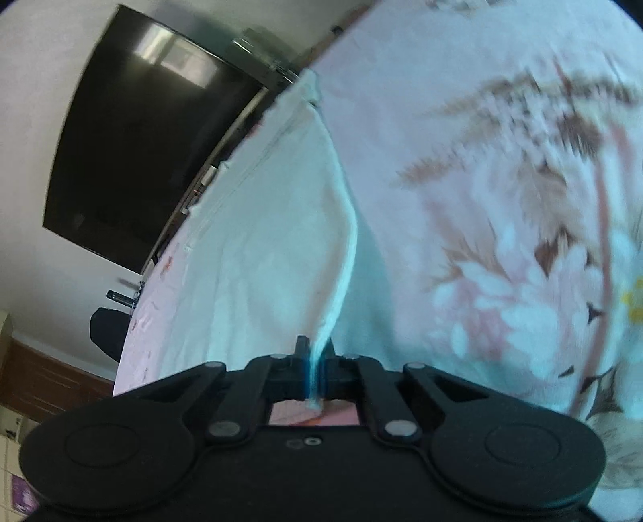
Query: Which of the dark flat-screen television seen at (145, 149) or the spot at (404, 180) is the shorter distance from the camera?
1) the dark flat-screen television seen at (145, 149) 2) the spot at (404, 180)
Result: 2)
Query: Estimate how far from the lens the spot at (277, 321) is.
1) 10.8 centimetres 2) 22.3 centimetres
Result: 2)
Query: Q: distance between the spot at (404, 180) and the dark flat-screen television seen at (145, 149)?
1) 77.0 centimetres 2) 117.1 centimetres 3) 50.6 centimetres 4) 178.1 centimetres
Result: 2)
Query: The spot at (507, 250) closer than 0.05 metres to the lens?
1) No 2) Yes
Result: 1)
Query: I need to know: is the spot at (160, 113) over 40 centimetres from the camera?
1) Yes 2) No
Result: 1)
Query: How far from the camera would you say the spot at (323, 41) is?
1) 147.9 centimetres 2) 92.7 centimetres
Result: 2)
